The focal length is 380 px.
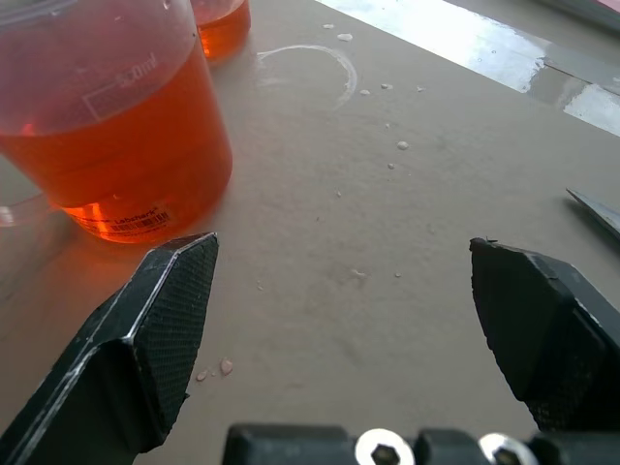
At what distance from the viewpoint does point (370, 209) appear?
0.189 meters

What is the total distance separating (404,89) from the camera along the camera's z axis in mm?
232

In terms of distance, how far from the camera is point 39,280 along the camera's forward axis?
178 millimetres

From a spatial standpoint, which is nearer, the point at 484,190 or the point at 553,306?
the point at 553,306

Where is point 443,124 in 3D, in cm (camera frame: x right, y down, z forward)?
(7.8, -6.3, 21.6)

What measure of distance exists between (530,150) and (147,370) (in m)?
0.213

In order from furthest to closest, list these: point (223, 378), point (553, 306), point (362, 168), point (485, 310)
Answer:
point (362, 168), point (223, 378), point (485, 310), point (553, 306)

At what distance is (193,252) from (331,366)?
0.090m

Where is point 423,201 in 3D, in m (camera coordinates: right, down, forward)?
(0.058, -0.016, 0.190)

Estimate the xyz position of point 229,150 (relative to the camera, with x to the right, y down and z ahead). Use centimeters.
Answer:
(-4.0, -4.4, 19.7)

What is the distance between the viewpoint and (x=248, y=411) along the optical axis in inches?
5.64

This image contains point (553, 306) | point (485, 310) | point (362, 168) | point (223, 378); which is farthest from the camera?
point (362, 168)

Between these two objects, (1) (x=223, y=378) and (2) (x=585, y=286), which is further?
(1) (x=223, y=378)

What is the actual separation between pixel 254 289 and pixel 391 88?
15.1cm

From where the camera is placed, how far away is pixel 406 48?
0.830 feet

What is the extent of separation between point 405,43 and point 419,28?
2.0 centimetres

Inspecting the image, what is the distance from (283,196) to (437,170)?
82mm

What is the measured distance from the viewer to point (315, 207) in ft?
0.627

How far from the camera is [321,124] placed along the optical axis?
221 mm

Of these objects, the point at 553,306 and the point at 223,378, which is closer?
the point at 553,306

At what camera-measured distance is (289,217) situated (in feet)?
0.619

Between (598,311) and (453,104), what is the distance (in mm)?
189

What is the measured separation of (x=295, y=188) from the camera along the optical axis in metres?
0.198
